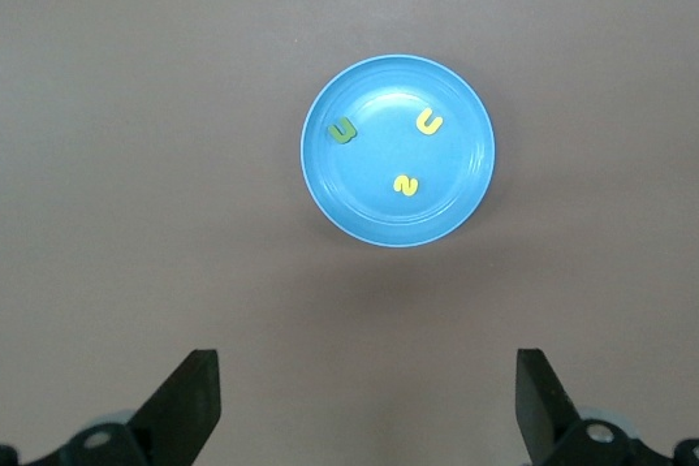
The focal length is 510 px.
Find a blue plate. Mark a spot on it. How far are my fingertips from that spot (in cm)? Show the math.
Where the fingertips would meet: pixel (369, 360), depth ≈ 16.4 cm
Blue plate: pixel (398, 177), depth ≈ 53.3 cm
Ahead = object depth - fingertip depth = 53.3 - 16.4 = 36.9 cm
Right of the fingertips ≈ 0.8 cm
Down from the fingertips ≈ -5.4 cm
Total distance = sqrt(ahead^2 + right^2 + down^2) = sqrt(36.9^2 + 0.8^2 + (-5.4)^2) = 37.3 cm
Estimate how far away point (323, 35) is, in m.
0.52
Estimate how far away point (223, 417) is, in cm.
58.4
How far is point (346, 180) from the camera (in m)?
0.53
